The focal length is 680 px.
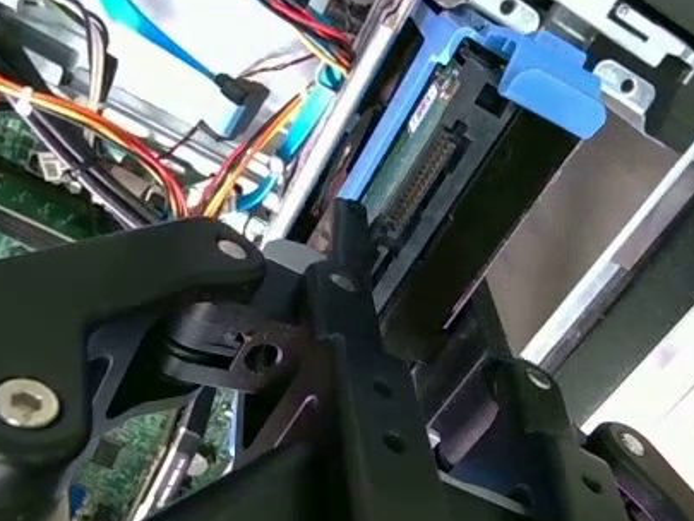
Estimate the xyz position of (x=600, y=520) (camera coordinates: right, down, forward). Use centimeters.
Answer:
(3.3, 3.4, 8.6)

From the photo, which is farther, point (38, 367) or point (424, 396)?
point (424, 396)

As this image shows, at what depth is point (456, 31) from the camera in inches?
5.48

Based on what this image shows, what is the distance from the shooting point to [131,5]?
15.9cm

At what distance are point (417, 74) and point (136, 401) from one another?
9.2cm

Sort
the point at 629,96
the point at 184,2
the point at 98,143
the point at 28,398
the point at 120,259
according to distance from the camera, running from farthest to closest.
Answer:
the point at 184,2 → the point at 98,143 → the point at 629,96 → the point at 120,259 → the point at 28,398

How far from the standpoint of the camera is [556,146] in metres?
0.126

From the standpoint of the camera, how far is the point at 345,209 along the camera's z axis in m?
0.147

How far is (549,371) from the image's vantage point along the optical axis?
0.188m

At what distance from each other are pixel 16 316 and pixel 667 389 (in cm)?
40.2

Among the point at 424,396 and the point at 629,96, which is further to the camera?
the point at 629,96

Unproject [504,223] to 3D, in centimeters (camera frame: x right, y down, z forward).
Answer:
(3.1, -0.7, 13.3)

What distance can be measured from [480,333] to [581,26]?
0.274 feet

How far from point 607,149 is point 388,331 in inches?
5.87

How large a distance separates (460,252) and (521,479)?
49mm

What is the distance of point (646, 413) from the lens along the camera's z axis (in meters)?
0.406

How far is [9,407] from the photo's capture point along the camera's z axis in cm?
6.7

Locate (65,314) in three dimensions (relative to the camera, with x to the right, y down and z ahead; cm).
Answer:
(-3.4, 0.7, 8.2)

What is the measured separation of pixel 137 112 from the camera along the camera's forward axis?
0.333 meters

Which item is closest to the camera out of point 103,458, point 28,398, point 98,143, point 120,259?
point 28,398

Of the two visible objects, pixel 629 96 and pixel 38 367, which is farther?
pixel 629 96

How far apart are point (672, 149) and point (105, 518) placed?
392mm

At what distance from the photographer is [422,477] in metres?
0.078
